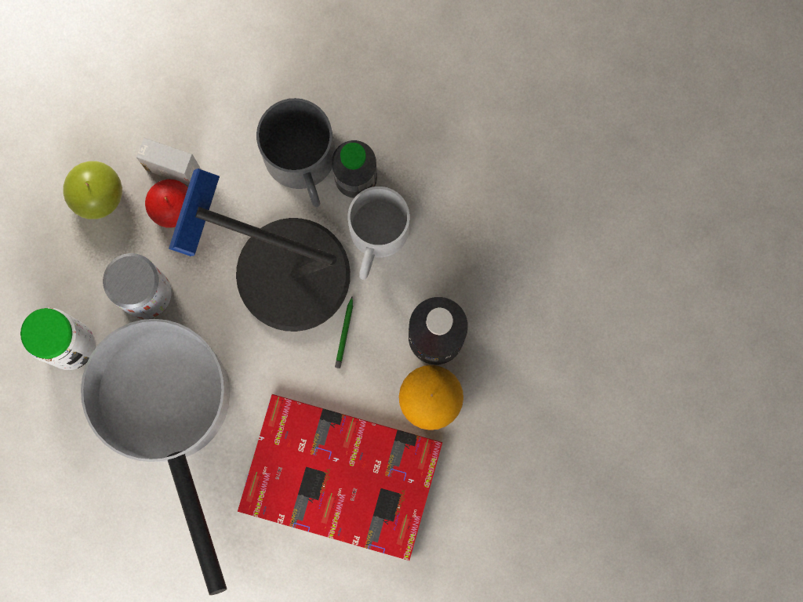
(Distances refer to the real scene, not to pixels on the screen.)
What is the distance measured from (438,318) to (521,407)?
23.6 cm

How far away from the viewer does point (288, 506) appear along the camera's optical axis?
206.0 centimetres

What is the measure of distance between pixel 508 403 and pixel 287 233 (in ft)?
1.140

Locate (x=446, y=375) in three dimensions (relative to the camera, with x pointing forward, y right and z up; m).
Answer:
(2.040, 0.055, -0.091)

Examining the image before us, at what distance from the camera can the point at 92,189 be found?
2061 millimetres

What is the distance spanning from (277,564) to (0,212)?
0.563m

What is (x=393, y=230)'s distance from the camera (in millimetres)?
2118

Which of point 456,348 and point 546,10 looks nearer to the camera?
point 456,348

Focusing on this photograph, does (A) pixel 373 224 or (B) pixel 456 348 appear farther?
(A) pixel 373 224

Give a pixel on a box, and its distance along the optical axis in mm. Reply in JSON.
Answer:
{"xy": [167, 161], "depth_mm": 2050}

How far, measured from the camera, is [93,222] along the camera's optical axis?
6.965 feet

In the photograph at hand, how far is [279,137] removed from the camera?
2132mm

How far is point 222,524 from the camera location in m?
2.078

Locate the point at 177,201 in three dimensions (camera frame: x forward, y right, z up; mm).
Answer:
(2072, -275, 122)

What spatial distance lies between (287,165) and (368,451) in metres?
0.376

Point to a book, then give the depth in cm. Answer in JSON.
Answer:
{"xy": [340, 476], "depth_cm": 206.5}

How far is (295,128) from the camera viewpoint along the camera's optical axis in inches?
84.01

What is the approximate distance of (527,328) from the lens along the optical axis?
210.7 cm
